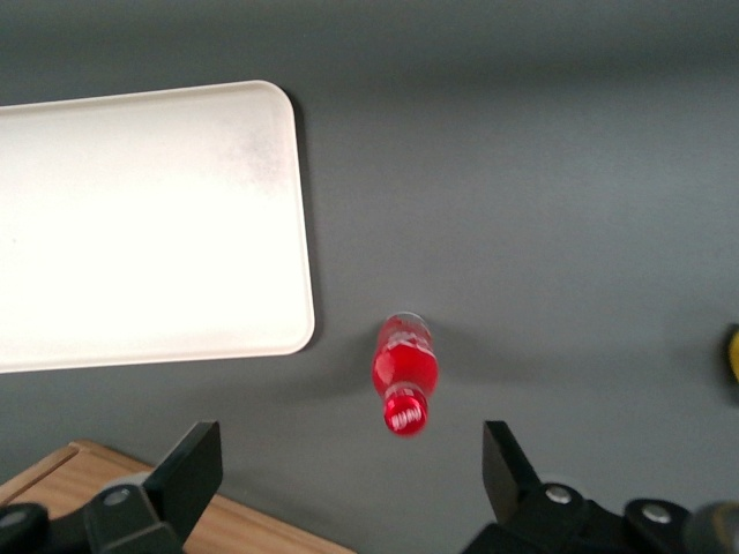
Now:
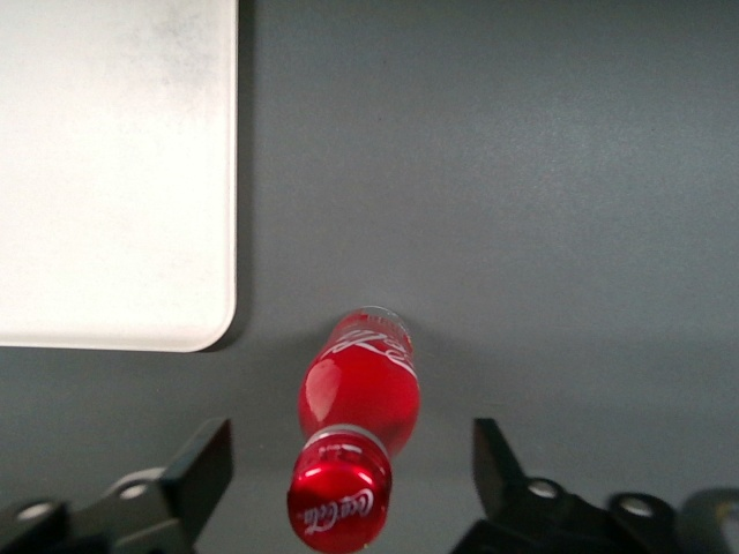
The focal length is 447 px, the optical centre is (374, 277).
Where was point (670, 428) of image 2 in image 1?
[606, 372]
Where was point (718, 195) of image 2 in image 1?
[624, 216]
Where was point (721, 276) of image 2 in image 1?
[631, 269]
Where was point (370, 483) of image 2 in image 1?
[418, 406]
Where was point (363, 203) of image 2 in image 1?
[389, 246]
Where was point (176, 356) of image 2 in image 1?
[278, 356]
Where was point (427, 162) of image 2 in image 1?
[429, 215]
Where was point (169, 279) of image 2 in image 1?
[269, 308]
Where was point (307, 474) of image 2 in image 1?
[389, 405]
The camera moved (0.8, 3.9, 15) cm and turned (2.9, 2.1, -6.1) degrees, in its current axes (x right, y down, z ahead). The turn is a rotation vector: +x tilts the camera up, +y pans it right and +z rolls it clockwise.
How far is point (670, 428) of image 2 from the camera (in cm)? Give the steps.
Same point in image 1: (606, 372)
Lens distortion: small
Corrected for the turn = (606, 372) rotated by (-2.9, -2.1, 6.1) degrees = (576, 417)
Shift in x = 576 - 670 = -94 px
Pixels from centre = 576 - 374 = 202 px
Depth = (focal length * move right - pixels from centre * move ahead) / shift = (447 * 0.8 - 202 * 15) / (-94) = (357.6 - 3030) / (-94) = -2672.4 / (-94) = 28.4 cm
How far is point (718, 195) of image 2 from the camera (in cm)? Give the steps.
Same point in image 1: (624, 216)
Lens distortion: small
Corrected for the turn = (624, 216) rotated by (-2.9, -2.1, 6.1) degrees = (606, 265)
Shift in x = 606 - 718 = -112 px
Pixels from centre = 606 - 374 = 232 px
Depth = (focal length * move right - pixels from centre * move ahead) / shift = (447 * 0.8 - 232 * 15) / (-112) = (357.6 - 3480) / (-112) = -3122.4 / (-112) = 27.9 cm
